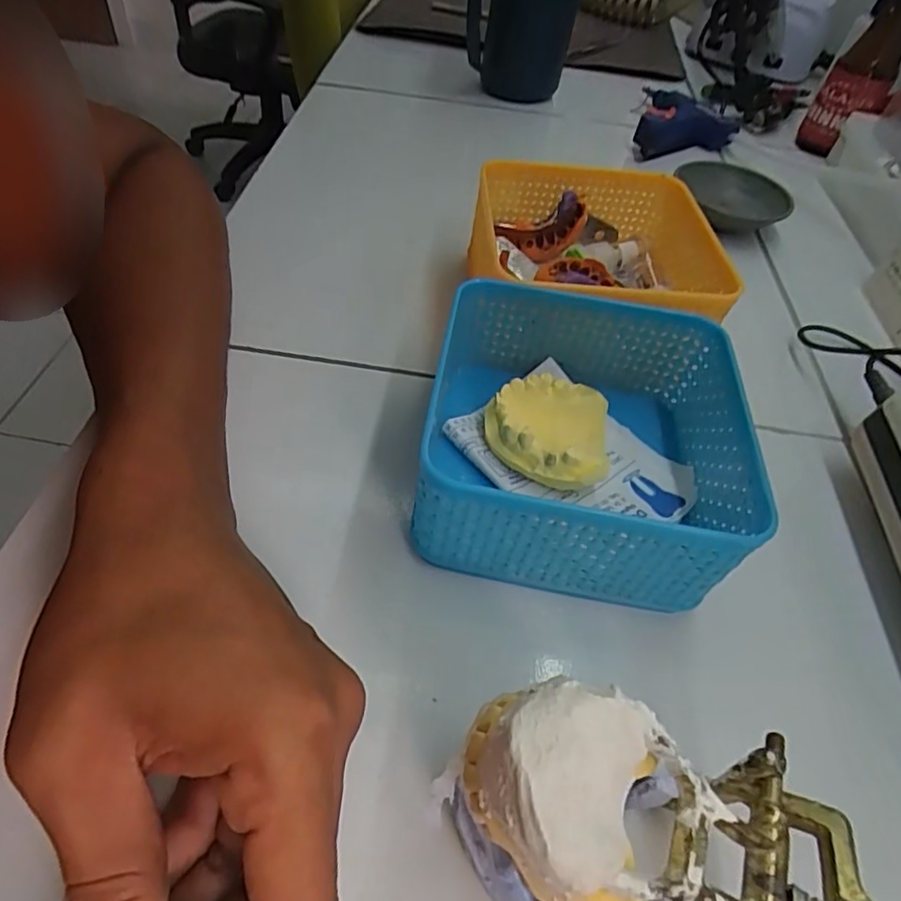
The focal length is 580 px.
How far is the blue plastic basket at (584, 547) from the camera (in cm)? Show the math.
Edge pixels: (418, 451), (778, 516)
Real size: about 17.0 cm
Apparent size = sqrt((778 - 418)^2 + (516 - 451)^2) = 366 px
Depth = focal length * real size / apparent size = 580 * 17.0 / 366 = 26.9 cm
